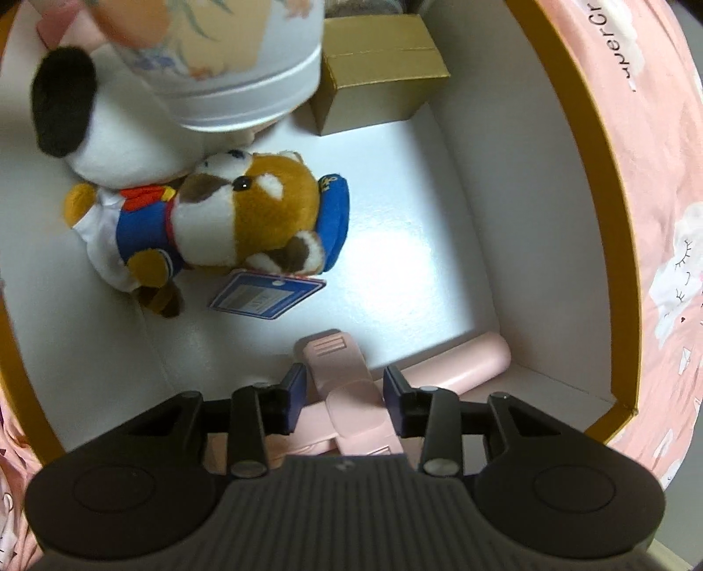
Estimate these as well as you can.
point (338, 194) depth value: 0.134 m
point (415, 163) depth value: 0.169 m
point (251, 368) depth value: 0.173 m
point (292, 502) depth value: 0.048 m
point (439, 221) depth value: 0.177 m
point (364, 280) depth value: 0.177 m
